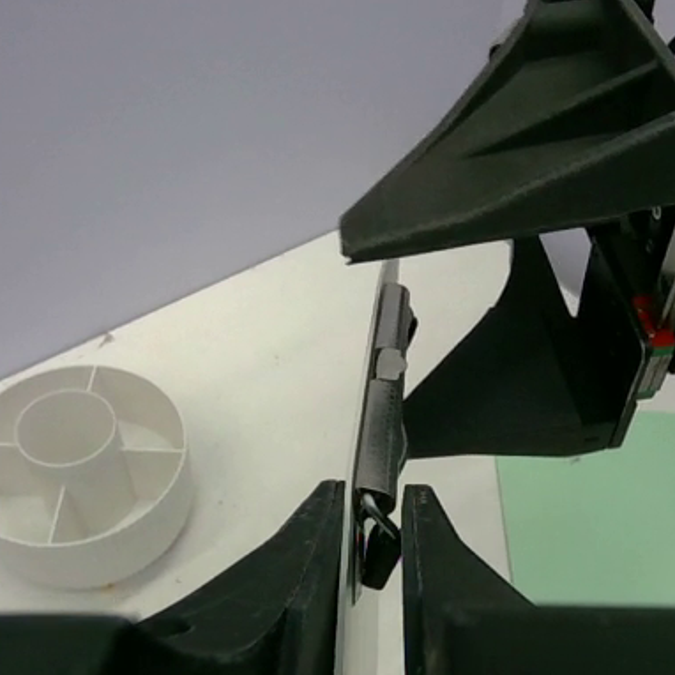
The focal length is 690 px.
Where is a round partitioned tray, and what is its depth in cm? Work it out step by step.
Position in the image: (73, 462)
Endpoints: (17, 383), (146, 564)
Size in the image = √((146 − 17)² + (564 − 383)²) = 222 px
True size ≈ 15.7 cm
Depth = focal length × true size / size in the image = 690 × 15.7 / 222 = 48.8 cm
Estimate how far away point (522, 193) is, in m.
0.147
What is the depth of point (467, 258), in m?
0.794
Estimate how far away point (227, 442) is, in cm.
59.4
